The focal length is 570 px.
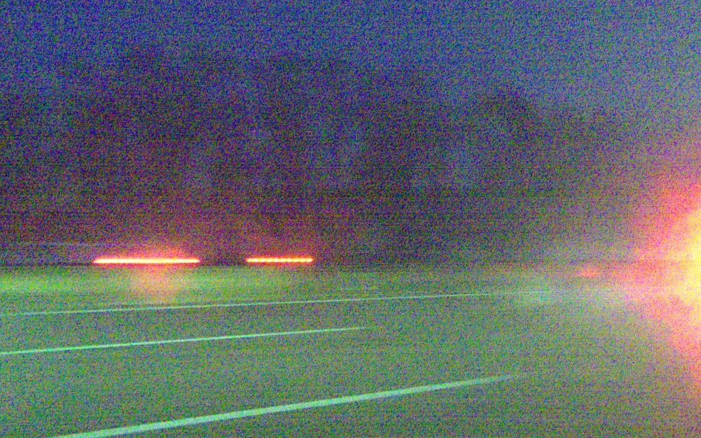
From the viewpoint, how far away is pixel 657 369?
20.5ft

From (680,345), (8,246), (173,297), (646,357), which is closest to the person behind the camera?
(646,357)

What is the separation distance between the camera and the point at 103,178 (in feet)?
206

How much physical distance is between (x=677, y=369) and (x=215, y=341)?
594 centimetres

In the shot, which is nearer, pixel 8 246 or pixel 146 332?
pixel 146 332

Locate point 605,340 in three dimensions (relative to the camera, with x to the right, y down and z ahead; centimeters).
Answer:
(376, 172, 791)

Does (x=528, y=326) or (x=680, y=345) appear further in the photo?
(x=528, y=326)

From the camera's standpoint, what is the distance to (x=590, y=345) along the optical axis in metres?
7.54

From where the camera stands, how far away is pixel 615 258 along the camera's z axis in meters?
18.5

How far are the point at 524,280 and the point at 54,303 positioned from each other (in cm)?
1216

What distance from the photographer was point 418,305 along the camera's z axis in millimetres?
11845

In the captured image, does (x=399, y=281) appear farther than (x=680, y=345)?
Yes

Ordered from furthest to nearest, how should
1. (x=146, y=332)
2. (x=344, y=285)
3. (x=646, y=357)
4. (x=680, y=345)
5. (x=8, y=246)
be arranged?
(x=344, y=285) → (x=8, y=246) → (x=146, y=332) → (x=680, y=345) → (x=646, y=357)

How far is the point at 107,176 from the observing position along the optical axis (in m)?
62.6

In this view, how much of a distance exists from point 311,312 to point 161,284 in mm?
4066

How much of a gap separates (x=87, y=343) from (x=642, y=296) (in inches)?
479

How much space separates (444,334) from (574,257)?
36.7 feet

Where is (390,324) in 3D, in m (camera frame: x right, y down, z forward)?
(0.66, 1.67, 9.26)

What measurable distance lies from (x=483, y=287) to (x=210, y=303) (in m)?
7.61

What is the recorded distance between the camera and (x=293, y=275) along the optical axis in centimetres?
1416

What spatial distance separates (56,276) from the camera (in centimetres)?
1226

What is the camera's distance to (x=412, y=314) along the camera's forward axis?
416 inches

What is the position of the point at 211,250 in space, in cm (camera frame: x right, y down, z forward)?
(-429, 95, 1841)
